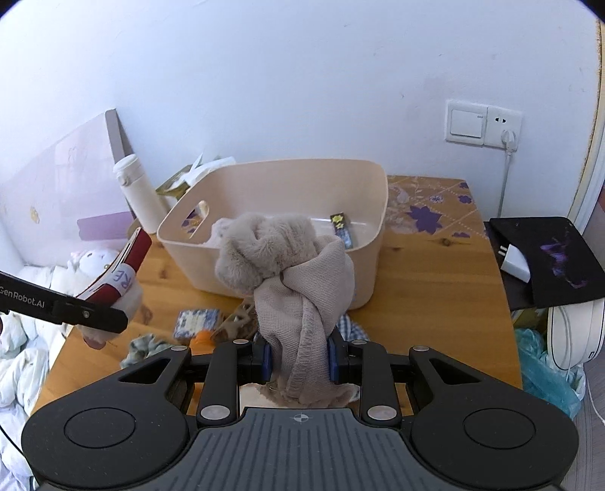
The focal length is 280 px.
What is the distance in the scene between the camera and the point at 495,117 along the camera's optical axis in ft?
1.292

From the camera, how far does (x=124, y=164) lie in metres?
0.455

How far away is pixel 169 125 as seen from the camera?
575 millimetres

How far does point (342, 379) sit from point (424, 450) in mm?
52

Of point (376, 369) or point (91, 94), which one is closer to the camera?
point (376, 369)

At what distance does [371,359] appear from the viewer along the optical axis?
0.280 feet

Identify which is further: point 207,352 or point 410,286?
point 410,286

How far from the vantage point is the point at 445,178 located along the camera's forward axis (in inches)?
20.72

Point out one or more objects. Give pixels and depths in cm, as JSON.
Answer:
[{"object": "bin", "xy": [362, 264], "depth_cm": 27.9}]

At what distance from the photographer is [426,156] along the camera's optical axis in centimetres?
50.9

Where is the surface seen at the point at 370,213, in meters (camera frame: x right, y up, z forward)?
(0.111, 0.083, 0.430)

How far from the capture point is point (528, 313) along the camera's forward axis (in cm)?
40.5

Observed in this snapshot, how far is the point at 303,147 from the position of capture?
0.563m

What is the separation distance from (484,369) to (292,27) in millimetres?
604

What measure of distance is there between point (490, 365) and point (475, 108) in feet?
1.474

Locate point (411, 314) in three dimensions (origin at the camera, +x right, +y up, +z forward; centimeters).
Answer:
(13.8, -6.0, 33.0)

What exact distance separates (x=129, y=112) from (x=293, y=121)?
1.447ft

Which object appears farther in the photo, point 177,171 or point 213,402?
point 177,171
